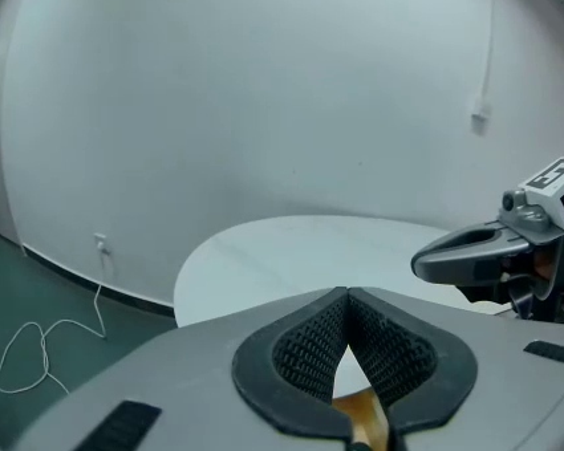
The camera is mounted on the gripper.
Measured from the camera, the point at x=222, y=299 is 39 cm away.
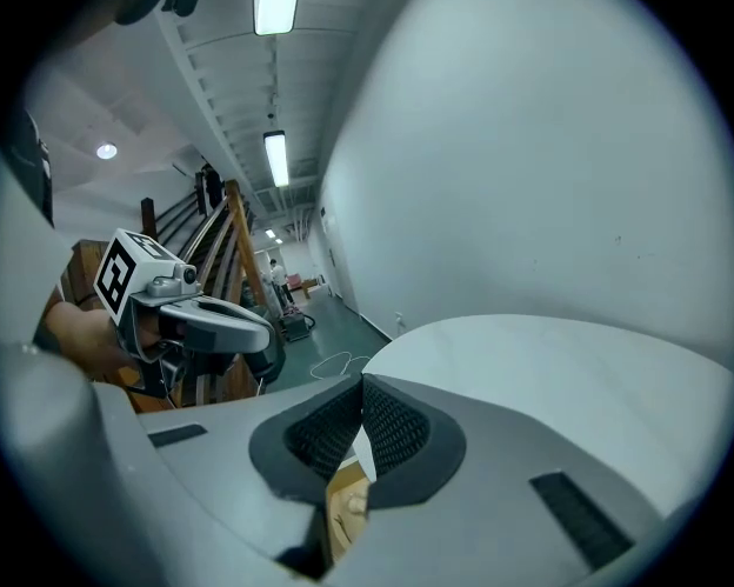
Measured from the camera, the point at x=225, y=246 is 151 cm away.
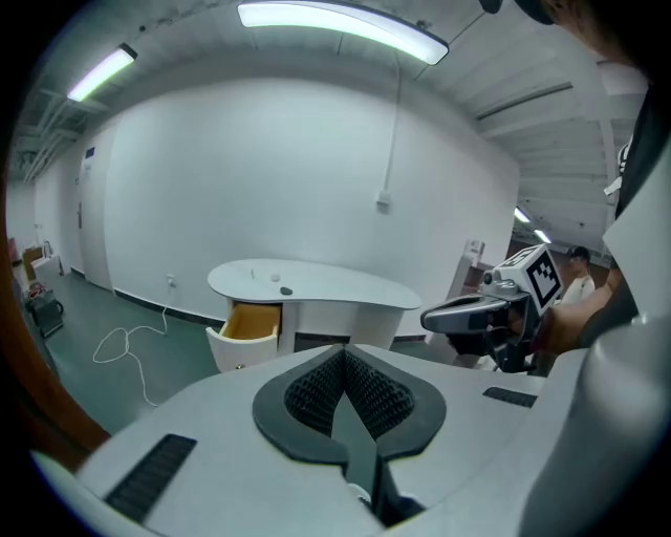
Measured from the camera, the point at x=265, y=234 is 111 cm away.
